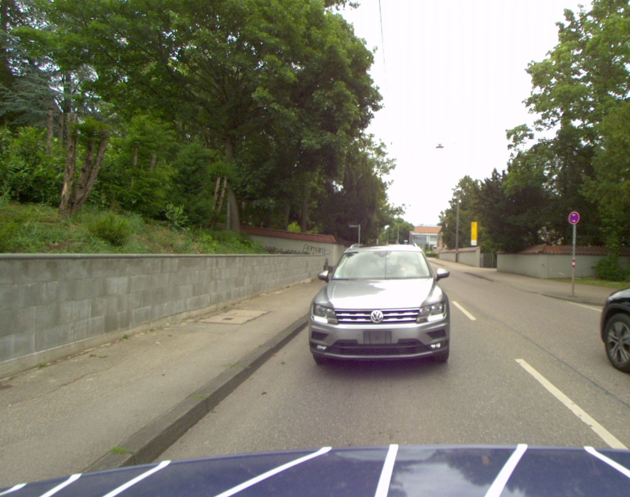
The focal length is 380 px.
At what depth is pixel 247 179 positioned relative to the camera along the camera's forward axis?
1812cm

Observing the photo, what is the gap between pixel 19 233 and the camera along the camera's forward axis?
24.9 ft

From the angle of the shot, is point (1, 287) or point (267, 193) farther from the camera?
point (267, 193)

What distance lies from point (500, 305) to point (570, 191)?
645 inches

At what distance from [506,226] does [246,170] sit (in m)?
17.8

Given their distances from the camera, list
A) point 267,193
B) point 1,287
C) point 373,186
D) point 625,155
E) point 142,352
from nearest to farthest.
point 1,287 → point 142,352 → point 625,155 → point 267,193 → point 373,186

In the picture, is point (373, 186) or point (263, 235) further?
point (373, 186)

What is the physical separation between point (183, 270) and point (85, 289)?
2.21m

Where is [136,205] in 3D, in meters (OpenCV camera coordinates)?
(-4.29, -1.08, 10.83)

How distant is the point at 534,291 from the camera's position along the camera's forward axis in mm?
14727

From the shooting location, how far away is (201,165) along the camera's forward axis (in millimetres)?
13371

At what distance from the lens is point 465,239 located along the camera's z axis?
5320 centimetres

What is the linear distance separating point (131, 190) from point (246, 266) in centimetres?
338

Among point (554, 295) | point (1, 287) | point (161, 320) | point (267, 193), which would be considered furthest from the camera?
point (267, 193)

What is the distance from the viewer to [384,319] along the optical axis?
14.1 ft

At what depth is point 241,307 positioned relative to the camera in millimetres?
10212

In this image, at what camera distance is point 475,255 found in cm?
3781

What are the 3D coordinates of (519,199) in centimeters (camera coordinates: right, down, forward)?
(1276, -309, 2155)

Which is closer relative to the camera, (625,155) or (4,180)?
(4,180)

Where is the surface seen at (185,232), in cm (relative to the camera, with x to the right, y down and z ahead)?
(-351, -44, 1205)

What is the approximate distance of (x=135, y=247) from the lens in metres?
8.79

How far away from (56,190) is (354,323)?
8.38 m

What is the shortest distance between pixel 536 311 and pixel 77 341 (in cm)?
967
